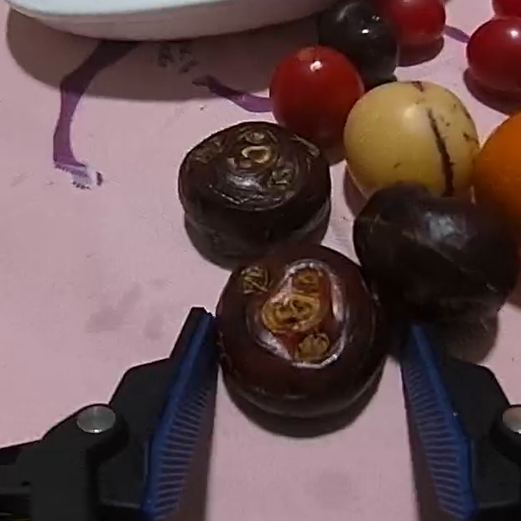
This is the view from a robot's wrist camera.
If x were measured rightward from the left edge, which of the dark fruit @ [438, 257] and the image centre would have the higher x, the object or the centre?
The object
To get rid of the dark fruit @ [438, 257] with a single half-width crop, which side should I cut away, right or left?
Right
